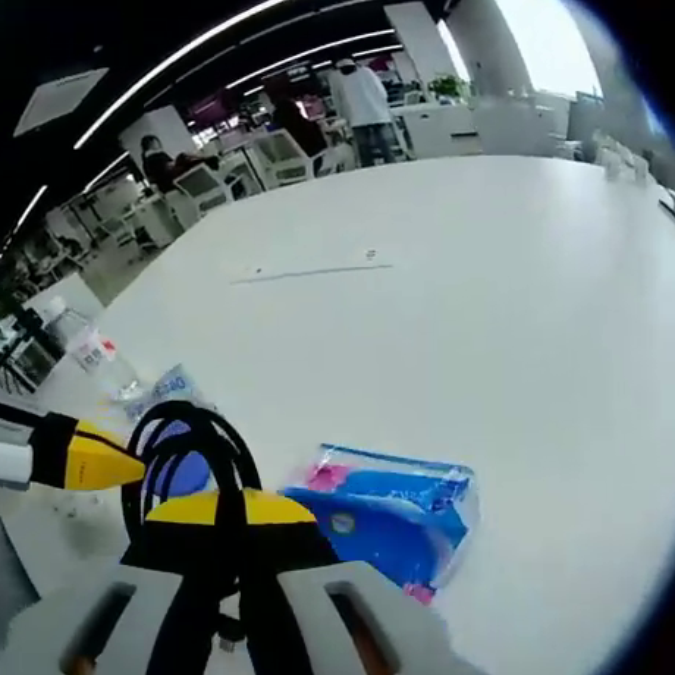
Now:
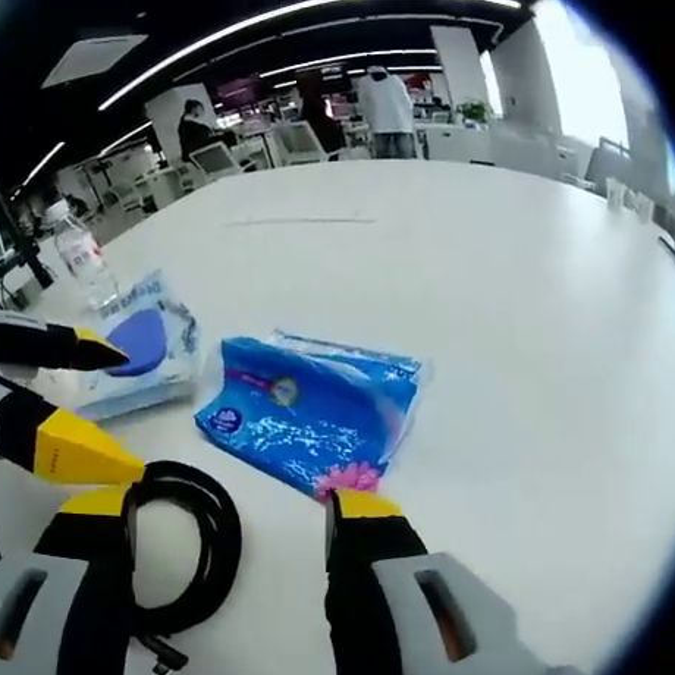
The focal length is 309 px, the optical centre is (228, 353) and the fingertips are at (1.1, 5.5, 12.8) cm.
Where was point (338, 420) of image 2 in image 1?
[393, 547]
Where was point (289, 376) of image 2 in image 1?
[346, 511]
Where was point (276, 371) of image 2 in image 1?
[333, 508]
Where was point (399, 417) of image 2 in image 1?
[449, 547]
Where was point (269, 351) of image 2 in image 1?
[326, 495]
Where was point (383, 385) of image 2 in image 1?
[435, 520]
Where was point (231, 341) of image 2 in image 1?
[291, 490]
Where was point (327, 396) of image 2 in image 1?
[383, 527]
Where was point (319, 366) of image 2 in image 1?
[374, 504]
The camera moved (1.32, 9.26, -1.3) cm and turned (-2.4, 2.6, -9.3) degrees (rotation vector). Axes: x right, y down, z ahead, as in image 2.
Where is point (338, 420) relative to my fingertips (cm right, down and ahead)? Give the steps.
In image 1: (393, 547)
Lens distortion: too large to triangulate
Depth ≈ 16.8 cm
Right of the camera ≈ 6.4 cm
Down from the camera ≈ 3.9 cm
Offset = (right, down, depth) − fingertips = (6.4, 3.9, 16.8) − (1.1, 5.5, 12.8) = (5.3, -1.6, 4.0) cm
Between the fingers? no
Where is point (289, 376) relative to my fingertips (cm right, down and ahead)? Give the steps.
In image 1: (346, 511)
Lens distortion: too large to triangulate
Depth ≈ 19.3 cm
Right of the camera = (x − centre x) × depth / focal length = (289 − 228) × 19.3 / 309 = 3.8 cm
Down from the camera = (y − centre y) × depth / focal length = (376 − 353) × 19.3 / 309 = 1.4 cm
Offset = (right, down, depth) − fingertips = (3.8, 1.4, 19.3) − (1.1, 5.5, 12.8) = (2.7, -4.1, 6.5) cm
Between the fingers? no
